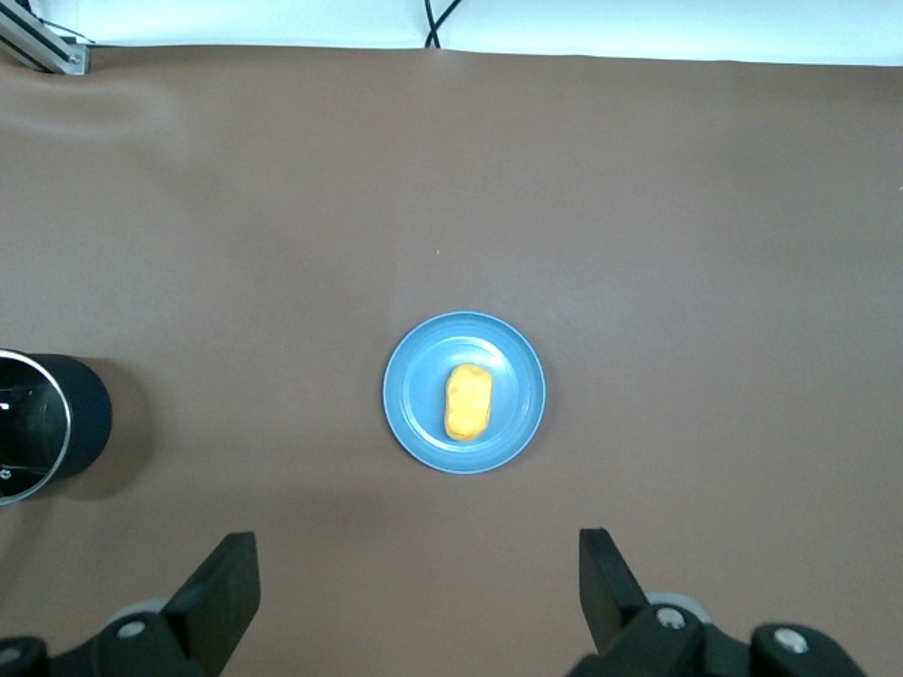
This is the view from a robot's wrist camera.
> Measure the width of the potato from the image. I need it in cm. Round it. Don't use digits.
five centimetres
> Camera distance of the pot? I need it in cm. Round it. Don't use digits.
sixty-eight centimetres
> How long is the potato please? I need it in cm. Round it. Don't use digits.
nine centimetres
